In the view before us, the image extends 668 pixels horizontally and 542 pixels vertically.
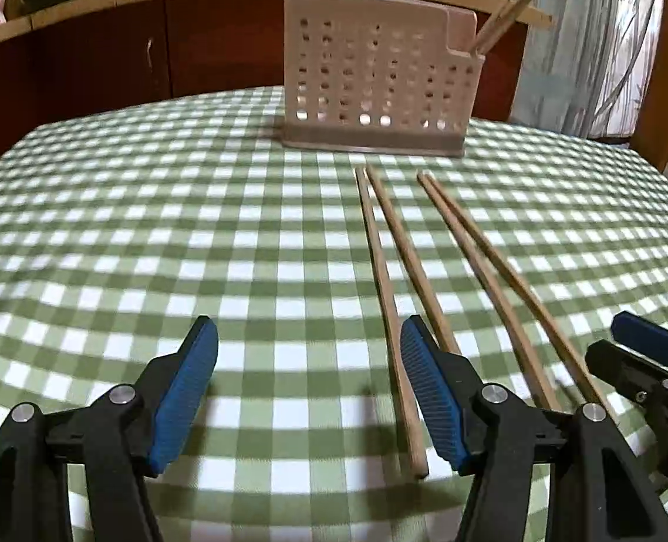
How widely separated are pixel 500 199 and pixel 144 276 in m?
0.28

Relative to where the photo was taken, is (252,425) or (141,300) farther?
(141,300)

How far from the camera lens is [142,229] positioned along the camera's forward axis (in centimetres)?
21.8

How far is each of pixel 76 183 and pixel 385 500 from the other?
0.33 meters

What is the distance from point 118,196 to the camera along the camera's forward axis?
244mm

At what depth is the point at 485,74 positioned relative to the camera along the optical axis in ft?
2.02

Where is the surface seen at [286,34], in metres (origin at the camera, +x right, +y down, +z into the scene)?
(-0.036, -0.190, 0.246)

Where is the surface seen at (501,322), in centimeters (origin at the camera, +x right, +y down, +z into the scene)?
(9.3, 3.0, 18.5)

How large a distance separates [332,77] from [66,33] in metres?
0.68

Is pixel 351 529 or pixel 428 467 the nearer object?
pixel 351 529

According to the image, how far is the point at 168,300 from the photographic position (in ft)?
0.58

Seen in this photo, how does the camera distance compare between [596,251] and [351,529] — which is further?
[596,251]

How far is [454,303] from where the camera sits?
0.20 m

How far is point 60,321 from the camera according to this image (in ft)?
0.51

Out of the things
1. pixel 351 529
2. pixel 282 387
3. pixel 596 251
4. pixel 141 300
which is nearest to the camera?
pixel 351 529

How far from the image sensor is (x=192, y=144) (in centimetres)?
31.5

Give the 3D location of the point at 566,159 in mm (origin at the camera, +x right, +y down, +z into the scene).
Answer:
(297, -131, 372)

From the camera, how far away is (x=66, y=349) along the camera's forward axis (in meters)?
0.15

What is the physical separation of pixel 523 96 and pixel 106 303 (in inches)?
67.75

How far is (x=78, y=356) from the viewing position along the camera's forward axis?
0.14 metres

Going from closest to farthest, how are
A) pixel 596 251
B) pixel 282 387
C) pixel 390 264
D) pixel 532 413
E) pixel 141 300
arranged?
1. pixel 532 413
2. pixel 282 387
3. pixel 141 300
4. pixel 390 264
5. pixel 596 251

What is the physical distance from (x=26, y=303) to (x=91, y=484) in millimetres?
177

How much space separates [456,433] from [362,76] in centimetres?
27.9
